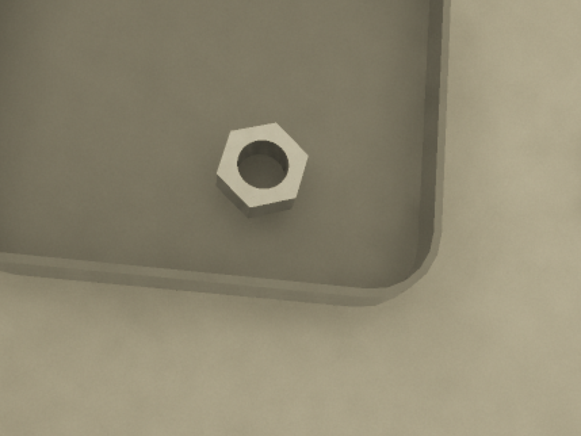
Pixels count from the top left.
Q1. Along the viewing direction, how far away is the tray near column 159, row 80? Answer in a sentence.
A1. I'd estimate 0.318 m.

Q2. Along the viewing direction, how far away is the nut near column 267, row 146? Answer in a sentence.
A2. I'd estimate 0.305 m.

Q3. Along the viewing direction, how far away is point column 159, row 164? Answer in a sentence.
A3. I'd estimate 0.309 m.

